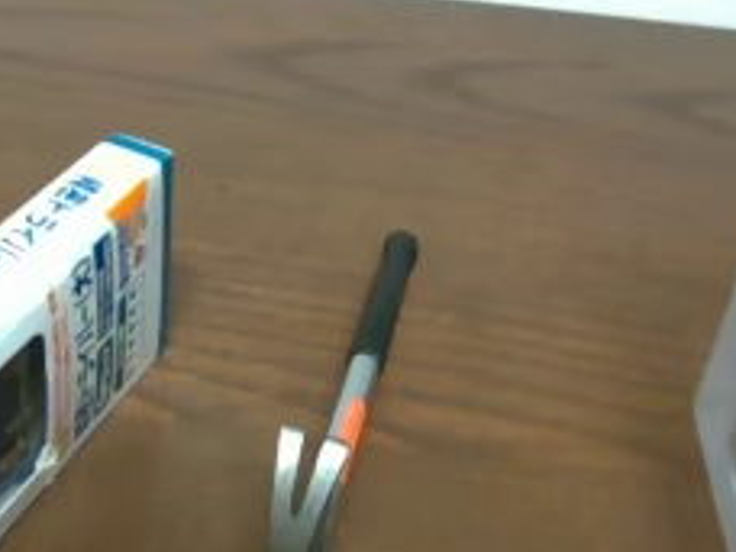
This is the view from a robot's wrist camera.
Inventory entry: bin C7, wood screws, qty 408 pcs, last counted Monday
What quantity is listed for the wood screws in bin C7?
The listed quantity is 408 pcs.
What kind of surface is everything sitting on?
It's a brown wood-grain surface, likely a tabletop.
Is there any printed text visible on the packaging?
Yes, there is.
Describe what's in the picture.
A claw hammer with a black grip lies on brown wood grain, with a white and blue printed box on the left and part of a pale object at the right edge.
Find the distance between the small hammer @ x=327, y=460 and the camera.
237 millimetres
